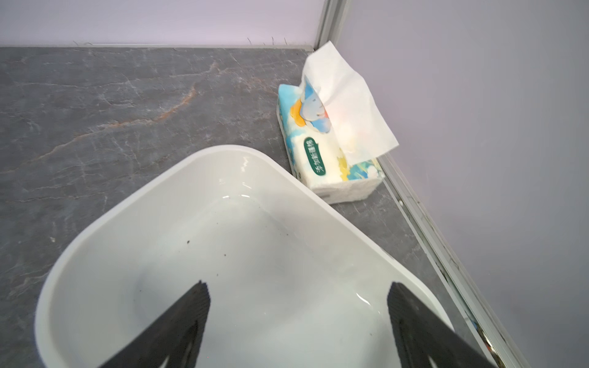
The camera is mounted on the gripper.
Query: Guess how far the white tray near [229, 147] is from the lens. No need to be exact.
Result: approximately 7 inches
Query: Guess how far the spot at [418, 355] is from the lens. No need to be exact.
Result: approximately 3 inches
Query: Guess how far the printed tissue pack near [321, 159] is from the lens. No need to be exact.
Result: approximately 8 inches
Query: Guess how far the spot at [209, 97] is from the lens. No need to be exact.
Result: approximately 12 inches
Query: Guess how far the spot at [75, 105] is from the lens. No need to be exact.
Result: approximately 10 inches
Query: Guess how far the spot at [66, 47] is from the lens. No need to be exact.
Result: approximately 11 inches
